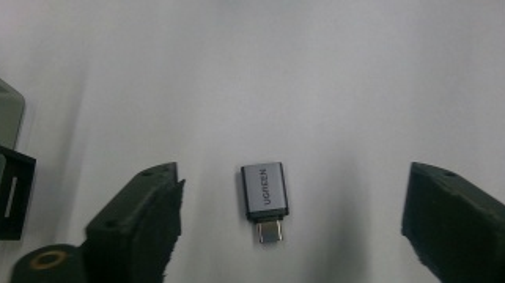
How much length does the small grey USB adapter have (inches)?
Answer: around 1.1 inches
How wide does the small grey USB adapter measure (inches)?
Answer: around 0.6 inches
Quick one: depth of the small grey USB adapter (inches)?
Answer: around 4.5 inches
